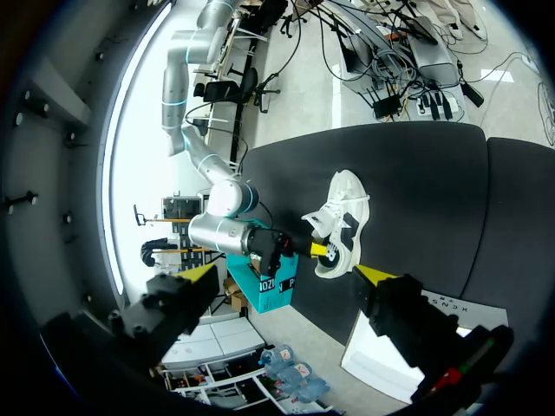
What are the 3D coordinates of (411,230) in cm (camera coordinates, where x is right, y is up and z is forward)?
(29.7, -6.1, 33.9)

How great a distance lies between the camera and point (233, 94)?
215.6 centimetres

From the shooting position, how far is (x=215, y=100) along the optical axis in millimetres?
2164

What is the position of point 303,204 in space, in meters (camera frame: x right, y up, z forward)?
(0.078, -0.002, 0.664)

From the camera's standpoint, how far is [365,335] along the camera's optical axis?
38.7 centimetres

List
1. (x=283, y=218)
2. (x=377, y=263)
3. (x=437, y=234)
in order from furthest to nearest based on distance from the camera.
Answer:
1. (x=283, y=218)
2. (x=377, y=263)
3. (x=437, y=234)

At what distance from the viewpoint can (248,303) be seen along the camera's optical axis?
3057 millimetres

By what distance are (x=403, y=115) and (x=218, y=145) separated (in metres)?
3.14

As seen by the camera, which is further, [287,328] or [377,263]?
[287,328]

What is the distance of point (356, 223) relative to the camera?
43.1 cm

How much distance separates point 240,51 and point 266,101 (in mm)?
1997

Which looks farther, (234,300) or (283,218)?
(234,300)

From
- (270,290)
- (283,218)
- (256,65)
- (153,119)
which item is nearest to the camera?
(270,290)

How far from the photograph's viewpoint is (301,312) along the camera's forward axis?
25.84 inches

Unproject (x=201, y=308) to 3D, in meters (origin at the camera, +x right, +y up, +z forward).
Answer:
(-0.044, -0.057, 0.080)

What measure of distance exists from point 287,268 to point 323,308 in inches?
8.07

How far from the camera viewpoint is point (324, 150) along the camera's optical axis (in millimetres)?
571

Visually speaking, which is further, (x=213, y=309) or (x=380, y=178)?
(x=213, y=309)

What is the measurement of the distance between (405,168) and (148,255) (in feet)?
9.68

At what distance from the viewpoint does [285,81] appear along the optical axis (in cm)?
205.1

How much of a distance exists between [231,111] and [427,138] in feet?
12.05

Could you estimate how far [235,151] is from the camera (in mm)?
3429

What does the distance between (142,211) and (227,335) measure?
8.730ft
